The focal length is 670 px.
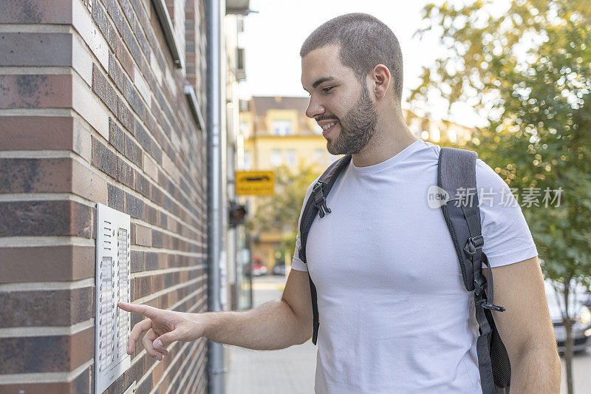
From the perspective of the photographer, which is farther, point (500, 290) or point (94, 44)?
point (500, 290)

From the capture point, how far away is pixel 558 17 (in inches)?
246

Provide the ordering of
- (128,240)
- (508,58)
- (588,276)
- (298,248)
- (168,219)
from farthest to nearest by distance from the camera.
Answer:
1. (508,58)
2. (588,276)
3. (168,219)
4. (298,248)
5. (128,240)

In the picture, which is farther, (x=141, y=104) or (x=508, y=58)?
(x=508, y=58)

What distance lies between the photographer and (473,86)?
7.55 meters

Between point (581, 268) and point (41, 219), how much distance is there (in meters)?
4.67

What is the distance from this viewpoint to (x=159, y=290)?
258 cm

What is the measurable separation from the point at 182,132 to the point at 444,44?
16.5ft

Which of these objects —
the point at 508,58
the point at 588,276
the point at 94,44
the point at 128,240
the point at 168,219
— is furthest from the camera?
the point at 508,58

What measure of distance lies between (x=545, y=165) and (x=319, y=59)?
375 cm

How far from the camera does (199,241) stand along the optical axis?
17.3ft

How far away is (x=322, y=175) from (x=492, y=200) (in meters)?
0.65

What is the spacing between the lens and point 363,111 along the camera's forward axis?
7.02 ft

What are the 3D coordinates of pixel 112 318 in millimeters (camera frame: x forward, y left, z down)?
(1635, 447, 298)

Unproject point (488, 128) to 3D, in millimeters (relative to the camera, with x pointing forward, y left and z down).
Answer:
(5793, -1675, -589)

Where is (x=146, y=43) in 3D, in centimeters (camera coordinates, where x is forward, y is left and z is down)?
(238, 53, -55)

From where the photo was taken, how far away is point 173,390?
297 centimetres

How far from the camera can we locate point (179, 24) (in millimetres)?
3783

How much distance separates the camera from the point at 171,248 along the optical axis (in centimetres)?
300

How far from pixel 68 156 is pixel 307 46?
1.20 m

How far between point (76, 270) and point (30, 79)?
0.36 metres

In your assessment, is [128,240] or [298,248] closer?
[128,240]

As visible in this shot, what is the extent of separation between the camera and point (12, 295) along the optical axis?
3.82ft
